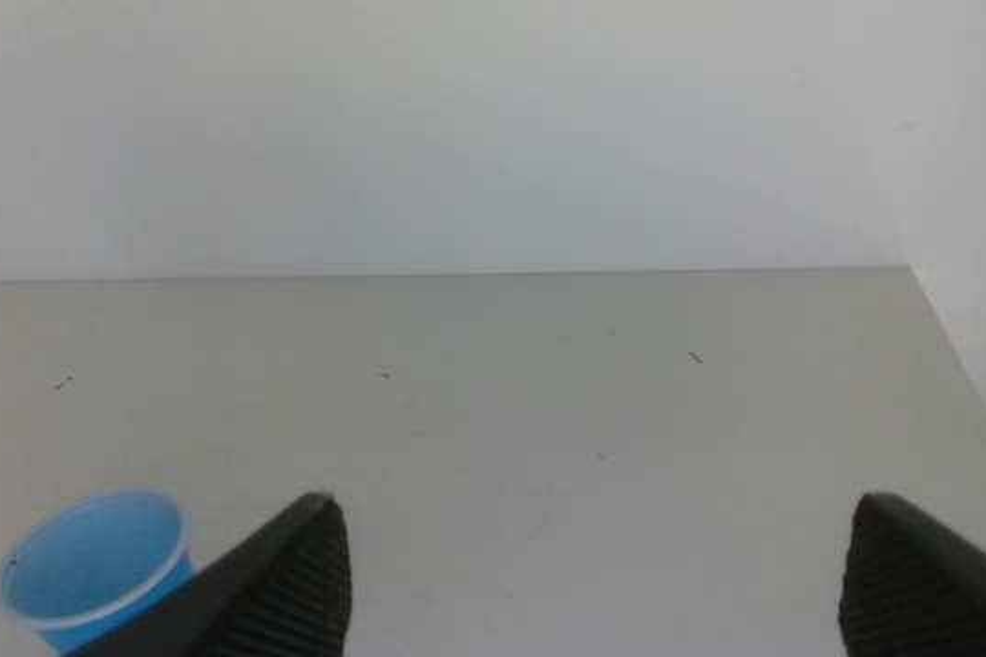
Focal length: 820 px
[request] I need to point straight at the cup at column 95, row 563. How much left/right, how much up/down, in centimeters?
[reply] Left: 20.9 cm, down: 15.2 cm
[request] How far must the jaws travel forward to reach the level of the cup at column 95, row 563, in centimeters?
[reply] Around 20.4 cm
